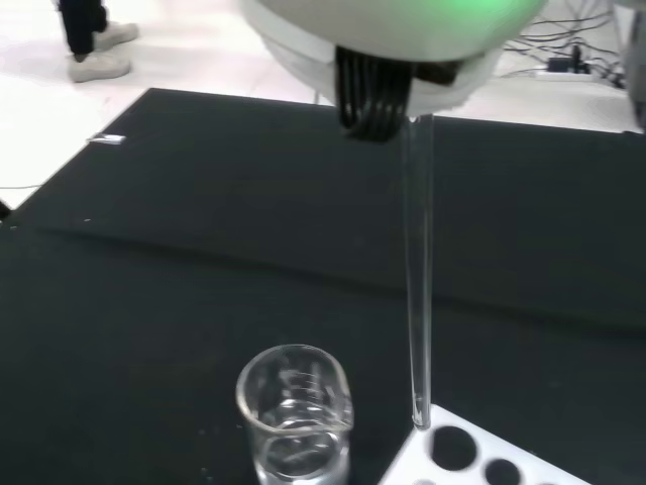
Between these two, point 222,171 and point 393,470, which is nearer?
point 393,470

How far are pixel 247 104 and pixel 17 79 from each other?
2.00m

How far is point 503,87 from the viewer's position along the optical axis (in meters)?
2.26

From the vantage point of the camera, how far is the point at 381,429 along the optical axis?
0.47 metres

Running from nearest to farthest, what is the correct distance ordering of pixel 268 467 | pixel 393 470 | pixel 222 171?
pixel 393 470 → pixel 268 467 → pixel 222 171

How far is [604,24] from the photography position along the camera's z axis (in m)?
2.51

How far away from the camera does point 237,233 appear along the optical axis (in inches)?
25.94

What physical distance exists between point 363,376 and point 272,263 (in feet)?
0.55

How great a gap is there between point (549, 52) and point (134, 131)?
2049mm

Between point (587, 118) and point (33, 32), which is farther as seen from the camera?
point (33, 32)

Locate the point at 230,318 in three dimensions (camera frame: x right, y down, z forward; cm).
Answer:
(-8.7, 6.9, 56.5)

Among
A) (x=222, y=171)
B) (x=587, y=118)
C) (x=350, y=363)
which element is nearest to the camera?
(x=350, y=363)

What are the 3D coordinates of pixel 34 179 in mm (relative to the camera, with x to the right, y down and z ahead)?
(-897, -198, 1919)

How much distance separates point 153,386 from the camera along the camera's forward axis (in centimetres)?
51.2

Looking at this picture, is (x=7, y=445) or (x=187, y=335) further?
(x=187, y=335)

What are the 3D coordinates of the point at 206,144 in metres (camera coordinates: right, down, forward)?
(-0.155, -0.128, 0.800)

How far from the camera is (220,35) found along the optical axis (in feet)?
9.31

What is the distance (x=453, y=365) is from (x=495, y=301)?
0.09m

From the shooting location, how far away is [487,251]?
24.41 inches

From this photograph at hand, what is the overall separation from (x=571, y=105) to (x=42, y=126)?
1831 mm

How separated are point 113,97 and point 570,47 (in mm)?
1770

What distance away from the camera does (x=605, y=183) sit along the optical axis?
27.45 inches

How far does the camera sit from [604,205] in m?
0.67
